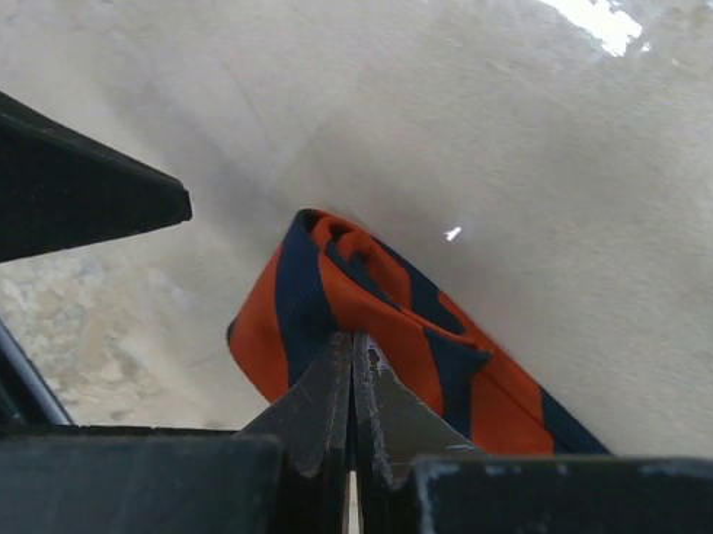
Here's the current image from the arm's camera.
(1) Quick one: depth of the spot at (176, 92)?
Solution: I'd estimate 22.0 centimetres.
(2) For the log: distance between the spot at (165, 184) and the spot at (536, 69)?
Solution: Around 10.7 centimetres, point to point.
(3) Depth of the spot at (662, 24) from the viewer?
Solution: 14.3 centimetres, roughly.
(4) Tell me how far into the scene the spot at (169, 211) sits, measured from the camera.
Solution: Roughly 16.4 centimetres.
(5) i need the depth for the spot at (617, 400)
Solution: 16.0 centimetres from the camera.
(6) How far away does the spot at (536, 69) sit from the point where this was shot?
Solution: Approximately 15.9 centimetres.
